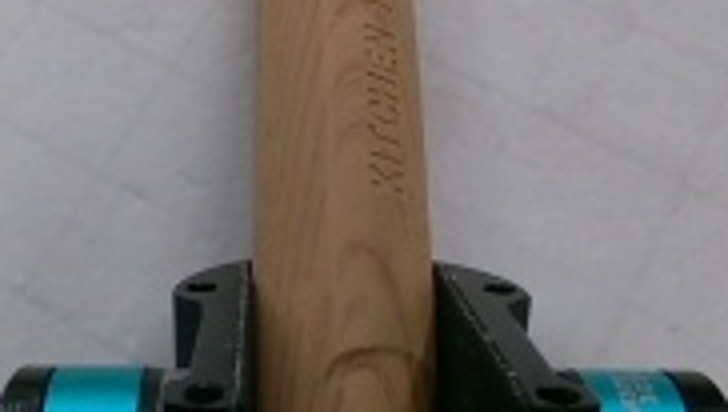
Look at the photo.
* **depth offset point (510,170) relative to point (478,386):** 5.2 centimetres
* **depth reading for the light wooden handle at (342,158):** 8.9 centimetres
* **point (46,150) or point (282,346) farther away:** Point (46,150)
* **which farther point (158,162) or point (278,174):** Point (158,162)
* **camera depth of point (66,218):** 11.8 centimetres
